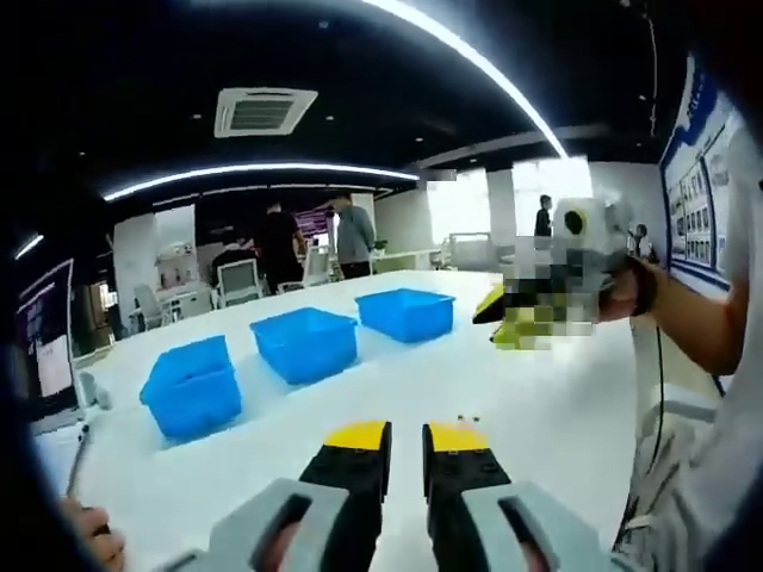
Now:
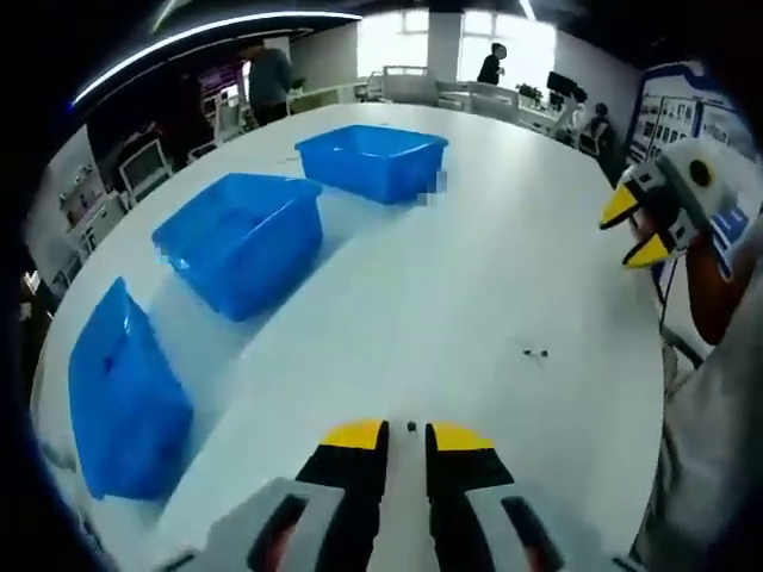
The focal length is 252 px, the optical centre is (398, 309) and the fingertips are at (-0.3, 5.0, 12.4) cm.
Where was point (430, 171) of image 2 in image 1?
[444, 322]
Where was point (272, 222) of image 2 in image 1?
[323, 331]
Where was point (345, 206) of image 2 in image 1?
[376, 340]
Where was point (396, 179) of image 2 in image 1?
[413, 324]
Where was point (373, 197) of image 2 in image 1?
[397, 337]
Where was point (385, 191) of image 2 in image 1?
[404, 332]
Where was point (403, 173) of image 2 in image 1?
[419, 320]
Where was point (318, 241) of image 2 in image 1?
[353, 354]
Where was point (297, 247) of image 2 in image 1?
[338, 352]
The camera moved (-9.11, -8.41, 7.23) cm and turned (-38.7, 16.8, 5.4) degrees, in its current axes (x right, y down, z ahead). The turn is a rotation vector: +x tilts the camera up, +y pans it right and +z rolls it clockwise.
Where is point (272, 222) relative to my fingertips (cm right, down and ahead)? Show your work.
Same point in image 1: (323, 331)
Lens distortion: too large to triangulate
Depth by eye ~ 14.4 cm
Right of the camera ~ -8.3 cm
Down from the camera ~ -5.8 cm
Offset = (right, down, depth) - fingertips = (-8.3, -5.8, 14.4) - (-0.3, 5.0, 12.4) = (-8.0, -10.8, 2.0) cm
Would the fingertips close on that exact spot? no
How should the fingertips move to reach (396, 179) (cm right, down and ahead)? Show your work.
Same point in image 1: (413, 324)
Lens distortion: small
Without the rotation = (413, 324) rotated by (38.7, -16.8, -5.4) degrees = (321, 129)
Parallax in x = 321 - 396 = -75 px
Pixels from centre = 321 - 398 = -77 px
Depth = (focal length * move right - pixels from centre * move ahead) / parallax = (252 * (-9.11) - (-77) * 7.23) / (-75) = (-2295.72 - (-556.71)) / (-75) = -1739.01 / (-75) = 23.2 cm
Right of the camera ~ -0.2 cm
Down from the camera ~ -13.3 cm
Offset = (right, down, depth) - fingertips = (-0.2, -13.3, 23.2) - (-0.3, 5.0, 12.4) = (0.1, -18.3, 10.8) cm
Would the fingertips close on that exact spot? no
